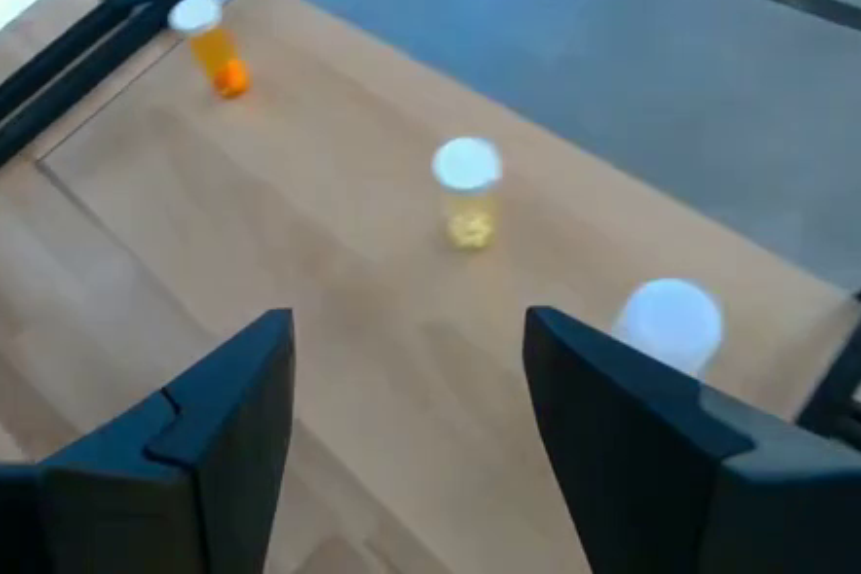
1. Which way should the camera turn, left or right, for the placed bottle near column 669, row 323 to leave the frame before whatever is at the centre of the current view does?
Left
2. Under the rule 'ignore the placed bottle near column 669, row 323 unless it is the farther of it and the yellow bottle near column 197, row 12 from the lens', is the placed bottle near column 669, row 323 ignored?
Yes
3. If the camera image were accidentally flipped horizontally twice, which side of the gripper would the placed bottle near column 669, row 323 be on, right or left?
Right
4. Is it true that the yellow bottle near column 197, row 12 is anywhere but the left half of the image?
No
